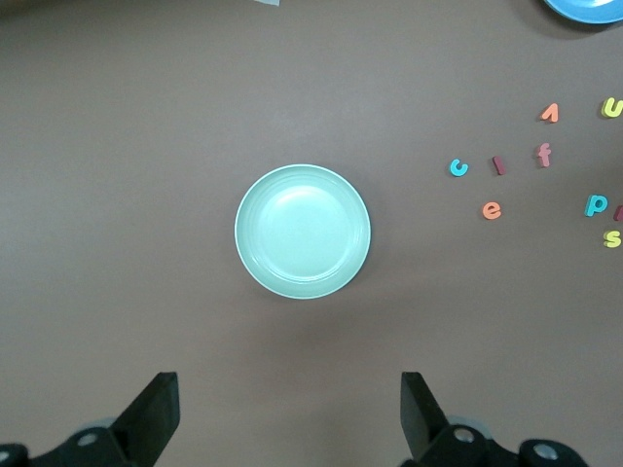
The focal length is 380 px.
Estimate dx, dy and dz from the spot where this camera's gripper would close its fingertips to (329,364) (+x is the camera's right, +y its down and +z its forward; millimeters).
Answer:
(34, 139, 434)

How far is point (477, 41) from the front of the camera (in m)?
0.526

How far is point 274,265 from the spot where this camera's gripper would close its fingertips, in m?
0.412

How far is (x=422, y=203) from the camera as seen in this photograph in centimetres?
55.9

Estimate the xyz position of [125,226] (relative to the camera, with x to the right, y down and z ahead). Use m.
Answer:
(-0.294, -0.018, 0.583)

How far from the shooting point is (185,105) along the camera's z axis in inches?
21.84

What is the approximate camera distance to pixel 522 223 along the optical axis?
1.824ft

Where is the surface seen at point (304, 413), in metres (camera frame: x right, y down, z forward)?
(-0.017, 0.285, 0.611)

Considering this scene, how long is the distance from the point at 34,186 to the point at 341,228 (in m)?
0.480

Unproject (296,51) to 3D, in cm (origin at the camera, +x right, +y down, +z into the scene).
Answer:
(-2.6, -26.8, 53.8)

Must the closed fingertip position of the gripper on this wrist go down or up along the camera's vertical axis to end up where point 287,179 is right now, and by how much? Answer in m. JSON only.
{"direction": "up", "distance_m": 0.147}

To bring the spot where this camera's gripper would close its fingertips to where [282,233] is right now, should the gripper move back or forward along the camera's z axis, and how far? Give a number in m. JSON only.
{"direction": "forward", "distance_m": 0.404}

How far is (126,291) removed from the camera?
597 millimetres

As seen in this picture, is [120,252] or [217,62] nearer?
[217,62]

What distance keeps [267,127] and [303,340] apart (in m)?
0.329

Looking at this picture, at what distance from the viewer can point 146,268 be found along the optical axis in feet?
1.936

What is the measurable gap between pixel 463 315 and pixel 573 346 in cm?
17.8

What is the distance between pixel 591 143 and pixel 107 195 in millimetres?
721

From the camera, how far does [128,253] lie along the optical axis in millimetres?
588

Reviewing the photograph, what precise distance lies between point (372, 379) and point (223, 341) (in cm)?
24.5

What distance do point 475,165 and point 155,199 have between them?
1.580 feet

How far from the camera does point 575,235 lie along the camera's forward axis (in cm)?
55.5

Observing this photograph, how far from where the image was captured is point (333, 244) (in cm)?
56.6

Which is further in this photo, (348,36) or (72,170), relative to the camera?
(72,170)
